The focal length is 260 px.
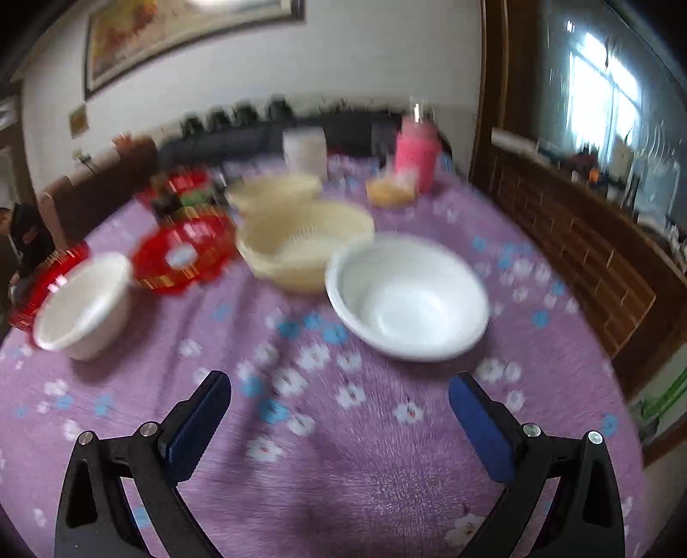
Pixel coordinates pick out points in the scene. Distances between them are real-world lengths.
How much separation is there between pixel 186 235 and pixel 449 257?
35.9cm

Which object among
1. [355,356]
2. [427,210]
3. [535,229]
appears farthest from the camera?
[535,229]

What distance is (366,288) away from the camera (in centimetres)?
25.7

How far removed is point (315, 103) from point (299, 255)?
1540 mm

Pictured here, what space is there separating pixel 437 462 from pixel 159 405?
0.214 metres

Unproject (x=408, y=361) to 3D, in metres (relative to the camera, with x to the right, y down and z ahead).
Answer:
(0.058, 0.053, 0.208)

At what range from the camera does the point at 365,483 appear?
13.6cm

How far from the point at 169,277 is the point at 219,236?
0.086 m

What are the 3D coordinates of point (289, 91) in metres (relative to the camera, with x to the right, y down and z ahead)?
(-0.308, -1.287, 1.262)

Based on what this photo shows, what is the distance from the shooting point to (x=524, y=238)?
1.102 ft

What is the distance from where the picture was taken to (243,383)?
18.8 cm

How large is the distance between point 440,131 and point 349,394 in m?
1.836

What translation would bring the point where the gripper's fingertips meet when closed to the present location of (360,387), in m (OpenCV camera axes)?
(0.015, 0.032, 0.062)

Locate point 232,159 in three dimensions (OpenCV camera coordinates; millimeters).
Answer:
(-618, -797, 1298)

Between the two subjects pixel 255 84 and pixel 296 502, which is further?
pixel 255 84

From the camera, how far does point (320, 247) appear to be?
0.327 metres

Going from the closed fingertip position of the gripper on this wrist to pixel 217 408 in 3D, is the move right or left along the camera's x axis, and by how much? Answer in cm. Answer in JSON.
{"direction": "left", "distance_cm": 5.1}

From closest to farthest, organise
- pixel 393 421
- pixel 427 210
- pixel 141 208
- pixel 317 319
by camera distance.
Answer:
pixel 393 421, pixel 317 319, pixel 427 210, pixel 141 208

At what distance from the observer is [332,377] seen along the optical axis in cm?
19.7

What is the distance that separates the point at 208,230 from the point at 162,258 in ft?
0.264

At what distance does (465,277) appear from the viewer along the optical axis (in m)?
0.224

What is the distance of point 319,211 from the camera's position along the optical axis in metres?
0.333

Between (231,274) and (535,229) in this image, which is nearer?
(231,274)

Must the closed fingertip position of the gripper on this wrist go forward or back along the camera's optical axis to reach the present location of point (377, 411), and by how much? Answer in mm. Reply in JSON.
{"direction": "forward", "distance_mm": 47}

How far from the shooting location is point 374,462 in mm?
147

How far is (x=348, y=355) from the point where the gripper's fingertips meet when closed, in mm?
85

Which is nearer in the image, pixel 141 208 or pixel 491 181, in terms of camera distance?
pixel 141 208
